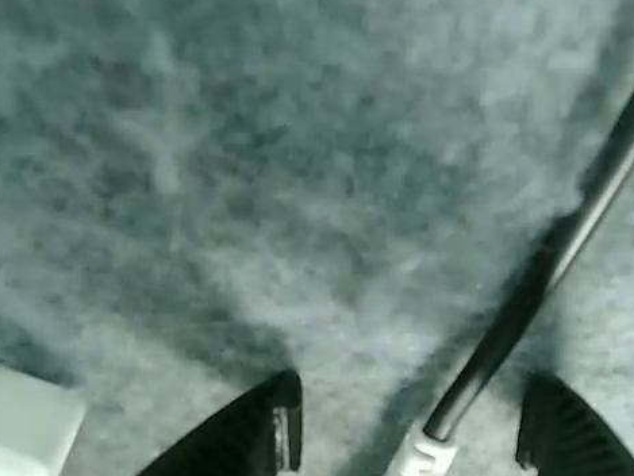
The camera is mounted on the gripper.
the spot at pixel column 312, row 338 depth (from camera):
11 cm
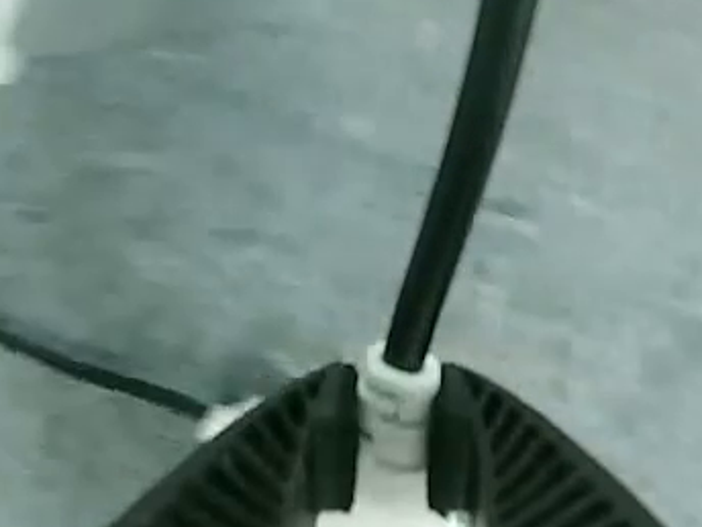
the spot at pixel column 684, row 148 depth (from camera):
27 cm
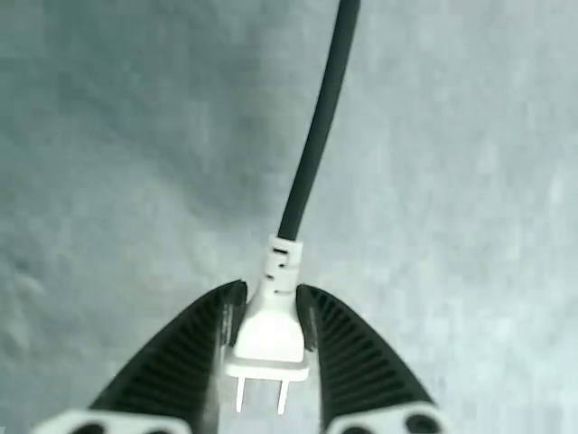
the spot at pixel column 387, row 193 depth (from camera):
15 cm
